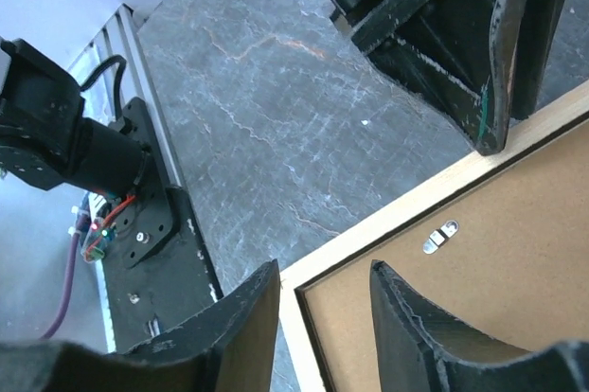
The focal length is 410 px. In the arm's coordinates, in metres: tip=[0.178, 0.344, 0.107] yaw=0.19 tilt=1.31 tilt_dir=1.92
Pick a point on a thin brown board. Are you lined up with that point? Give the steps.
Thin brown board: pixel (585, 256)
Where the gripper would land if lowered vertically: (407, 306)
Error right in the picture ~ 0.086 m
Error up in the picture ~ 0.015 m
Picture right, in the arm's axes = (cos(yaw), sin(yaw)) = (cos(0.19), sin(0.19)) = (0.982, 0.189)
Picture up, in the arm's axes = (-sin(yaw), cos(yaw)) = (-0.189, 0.982)
Move = error right * picture right + error up * picture up = 0.086 * (0.982, 0.189) + 0.015 * (-0.189, 0.982) = (0.082, 0.031) m
New position = tip + move = (0.178, 0.344) + (0.082, 0.031) = (0.260, 0.375) m
Length of the move = sqrt(0.082**2 + 0.031**2) = 0.088 m
Lined up (within 0.02 m)? 0.088 >= 0.02, so no
